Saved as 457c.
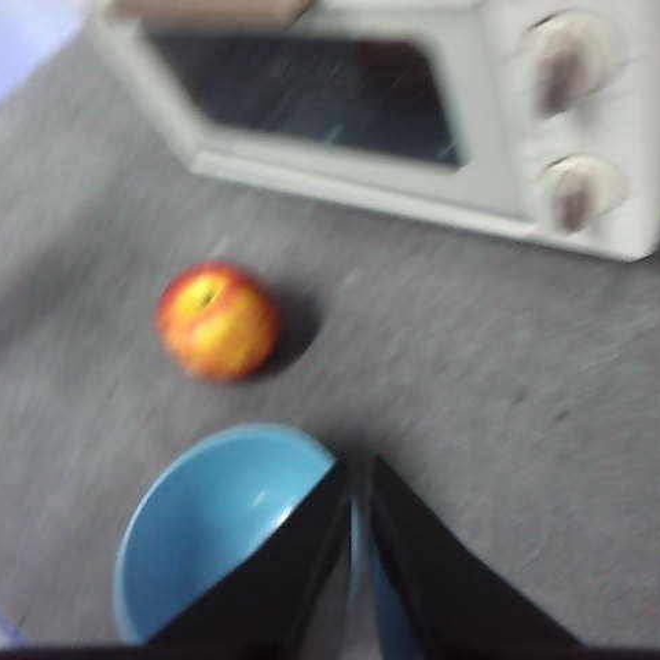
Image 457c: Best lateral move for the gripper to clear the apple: right.
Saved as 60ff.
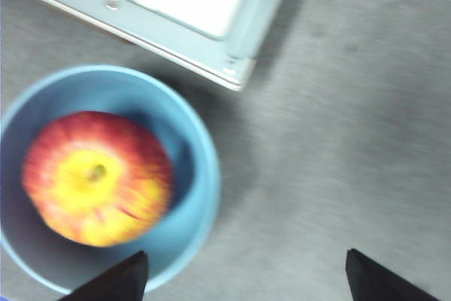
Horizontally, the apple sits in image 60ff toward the left.
